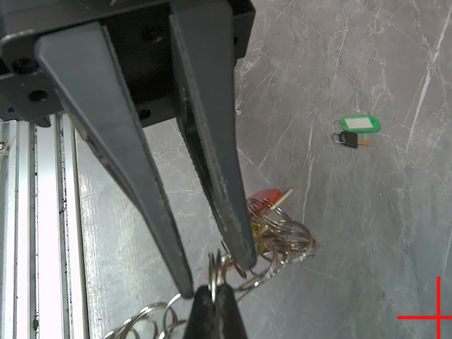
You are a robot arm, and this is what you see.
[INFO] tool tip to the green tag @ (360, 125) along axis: 27 cm.
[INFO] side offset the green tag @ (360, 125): 18 cm to the right.
